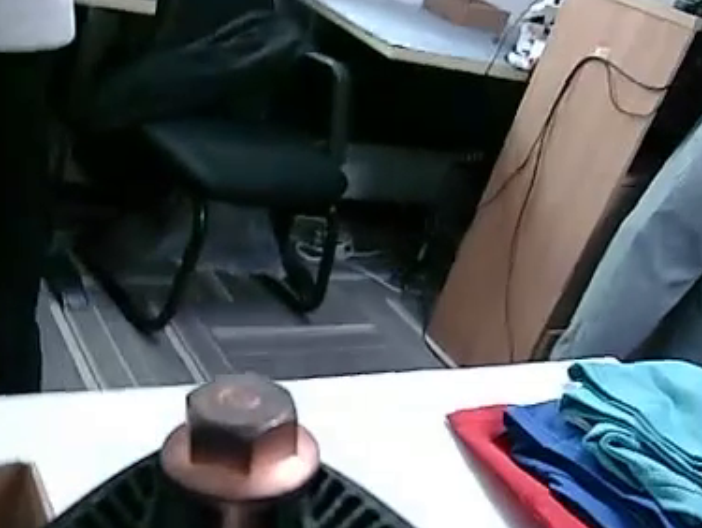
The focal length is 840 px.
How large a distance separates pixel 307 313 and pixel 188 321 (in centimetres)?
34.7

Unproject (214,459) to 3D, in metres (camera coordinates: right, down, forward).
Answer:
(-0.019, 0.027, 0.116)

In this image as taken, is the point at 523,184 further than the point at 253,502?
Yes

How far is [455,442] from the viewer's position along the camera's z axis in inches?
23.66

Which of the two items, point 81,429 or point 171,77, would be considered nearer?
point 81,429

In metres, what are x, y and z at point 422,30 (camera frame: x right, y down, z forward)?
(0.185, -0.616, 2.322)

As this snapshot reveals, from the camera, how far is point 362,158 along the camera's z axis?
2607 mm

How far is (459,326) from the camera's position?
2193mm

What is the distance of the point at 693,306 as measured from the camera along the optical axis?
179.4cm

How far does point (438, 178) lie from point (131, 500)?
8.865ft

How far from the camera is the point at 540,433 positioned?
0.574 metres

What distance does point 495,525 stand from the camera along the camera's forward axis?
1.743 ft

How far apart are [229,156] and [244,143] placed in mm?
118

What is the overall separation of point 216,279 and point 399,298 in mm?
542

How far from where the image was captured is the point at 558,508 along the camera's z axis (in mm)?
517

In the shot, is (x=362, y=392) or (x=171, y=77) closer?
(x=362, y=392)

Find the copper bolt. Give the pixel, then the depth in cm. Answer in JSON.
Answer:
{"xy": [240, 420], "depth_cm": 11.5}

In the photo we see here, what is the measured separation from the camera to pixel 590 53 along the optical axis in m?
1.856
